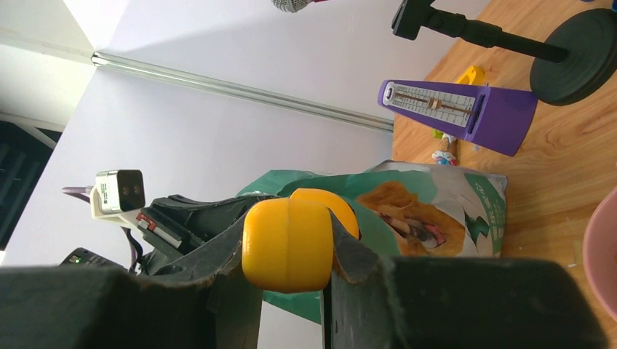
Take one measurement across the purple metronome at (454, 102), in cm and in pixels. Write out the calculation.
Physical size ≈ 20.4 cm
Edges: (388, 80), (529, 127)
Size in pixels = √((529 − 388)² + (127 − 80)²) = 149 px
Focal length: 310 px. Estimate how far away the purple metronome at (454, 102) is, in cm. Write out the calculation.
Distance = focal length × physical size / size in pixels = 310 × 20.4 / 149 = 42.4 cm
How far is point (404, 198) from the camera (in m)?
0.312
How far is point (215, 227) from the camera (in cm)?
30.8
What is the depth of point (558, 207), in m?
0.358
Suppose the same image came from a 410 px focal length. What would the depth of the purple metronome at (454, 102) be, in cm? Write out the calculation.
Distance = focal length × physical size / size in pixels = 410 × 20.4 / 149 = 56.1 cm
